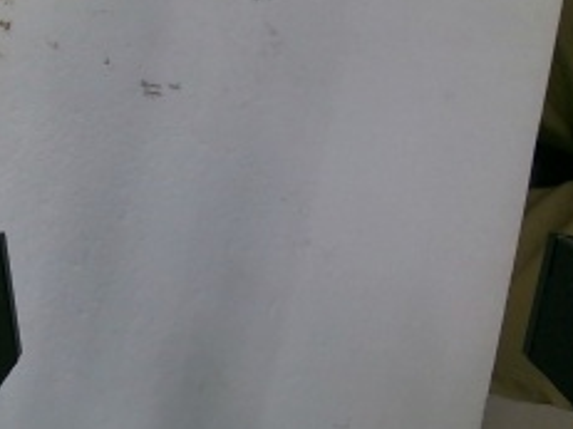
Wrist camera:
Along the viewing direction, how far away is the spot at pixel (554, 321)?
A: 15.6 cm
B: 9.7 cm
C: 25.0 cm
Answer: B: 9.7 cm
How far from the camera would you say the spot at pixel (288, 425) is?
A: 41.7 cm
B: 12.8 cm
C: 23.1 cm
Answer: C: 23.1 cm
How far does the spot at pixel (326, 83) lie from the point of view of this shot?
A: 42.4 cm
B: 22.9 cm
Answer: B: 22.9 cm
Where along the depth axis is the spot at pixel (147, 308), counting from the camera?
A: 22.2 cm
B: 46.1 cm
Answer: A: 22.2 cm
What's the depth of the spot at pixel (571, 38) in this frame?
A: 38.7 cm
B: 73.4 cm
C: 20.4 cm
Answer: A: 38.7 cm
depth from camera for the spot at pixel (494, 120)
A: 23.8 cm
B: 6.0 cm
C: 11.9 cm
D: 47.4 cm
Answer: A: 23.8 cm
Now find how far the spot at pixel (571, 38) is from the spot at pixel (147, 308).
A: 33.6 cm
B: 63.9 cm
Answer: A: 33.6 cm
